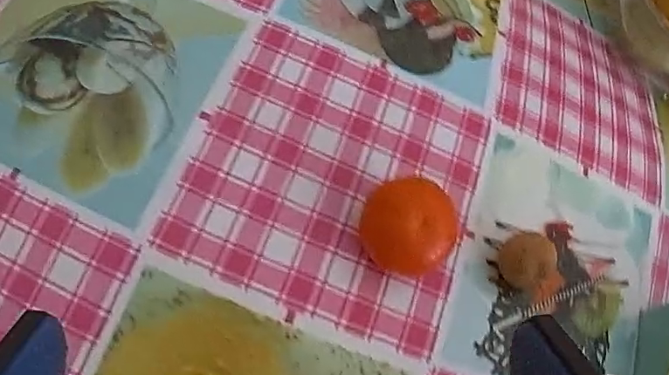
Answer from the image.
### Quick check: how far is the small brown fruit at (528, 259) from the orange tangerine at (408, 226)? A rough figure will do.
63 millimeters

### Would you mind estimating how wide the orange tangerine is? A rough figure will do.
40 millimeters

